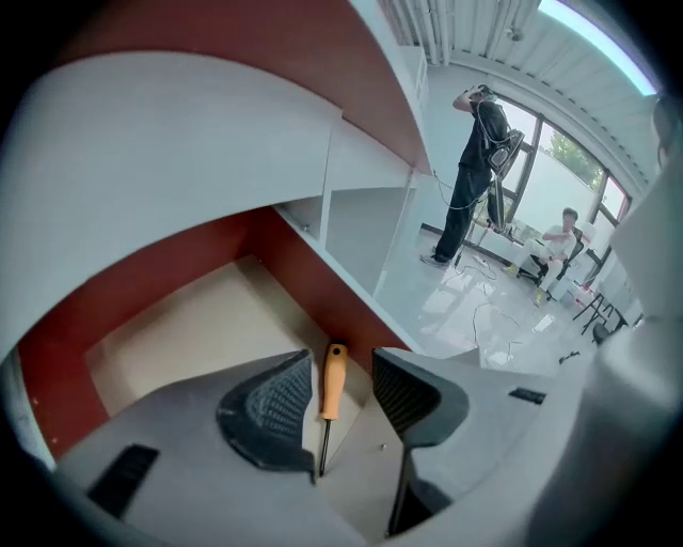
1. distance from camera to the screwdriver at column 333, row 384 (meters)? A rough figure will do.
0.17
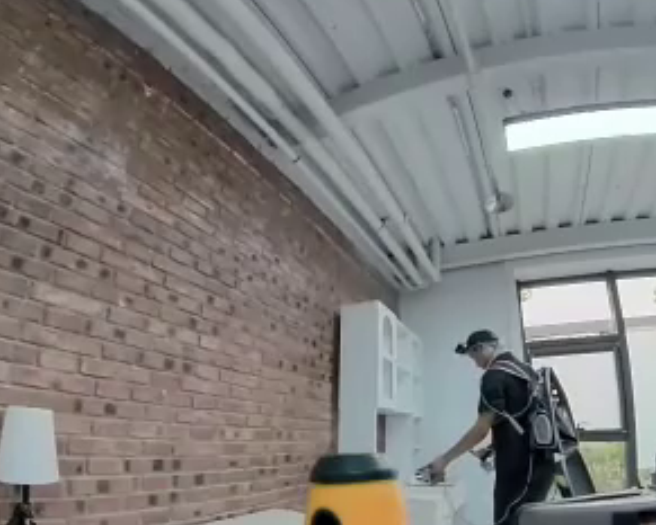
2. distance from camera to the surface at column 167, row 476 (meters)? A rough figure will do.
0.98
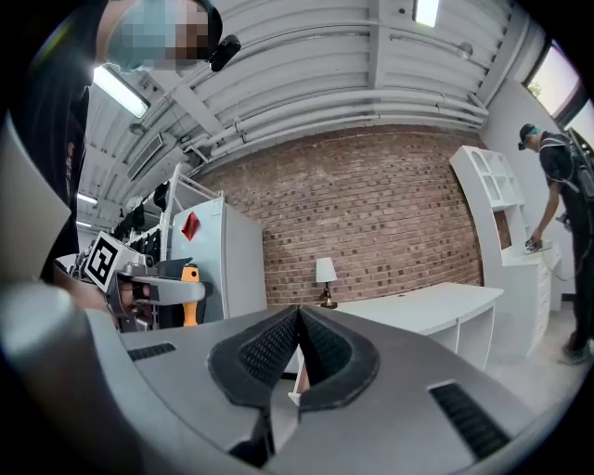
3. distance from camera to the screwdriver at column 190, row 314 (meters)? A rough figure will do.
0.16
